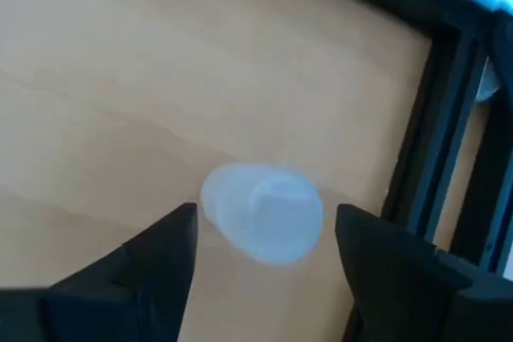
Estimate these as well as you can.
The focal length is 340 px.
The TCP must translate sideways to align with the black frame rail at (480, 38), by 12.3 centimeters to the right.
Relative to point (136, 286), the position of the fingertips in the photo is higher.
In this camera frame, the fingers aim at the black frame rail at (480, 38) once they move up.
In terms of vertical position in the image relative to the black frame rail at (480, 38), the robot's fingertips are further down.
